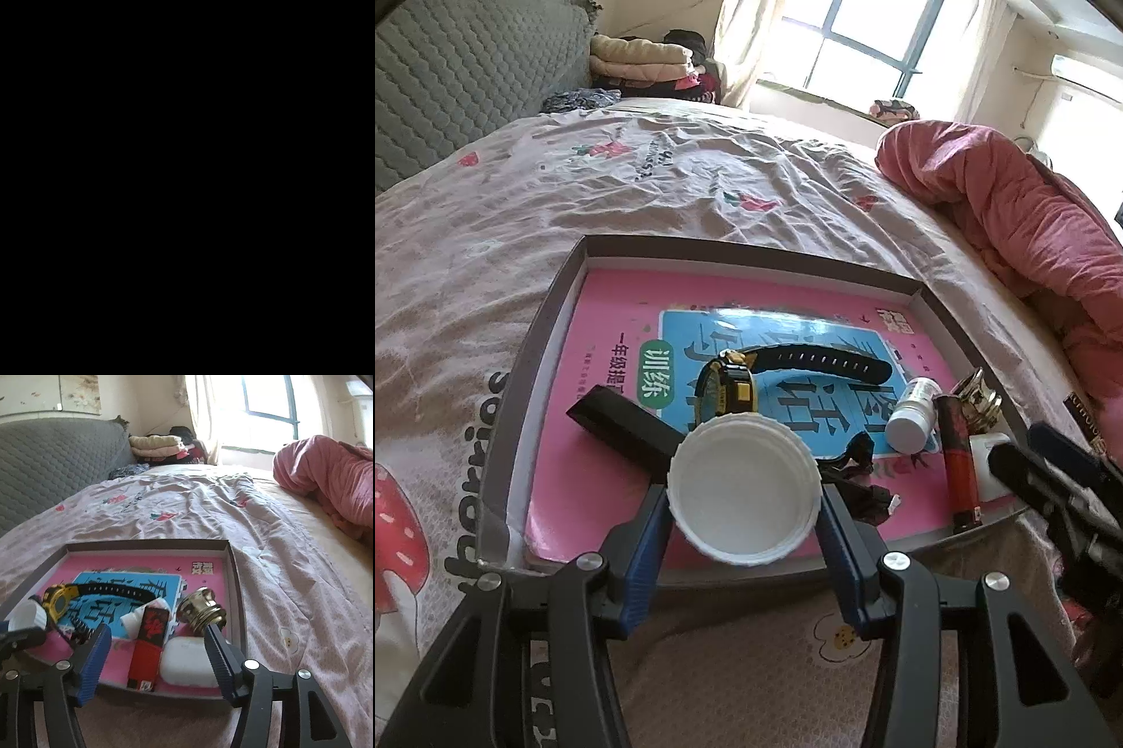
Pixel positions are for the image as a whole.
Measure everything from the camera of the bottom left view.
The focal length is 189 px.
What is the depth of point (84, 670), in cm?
6.9
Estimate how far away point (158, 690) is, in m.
0.135
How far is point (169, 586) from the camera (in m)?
0.245
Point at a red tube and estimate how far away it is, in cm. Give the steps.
Pixel: (149, 650)
Opposite edges: (135, 643), (162, 650)
Apparent span = √((162 − 135)² + (650 − 643)²) = 28 px
True span ≈ 2.3 cm
Depth = focal length × true span / apparent span = 189 × 2.3 / 28 = 15.5 cm
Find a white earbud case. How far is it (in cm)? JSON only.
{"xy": [187, 664], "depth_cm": 13.2}
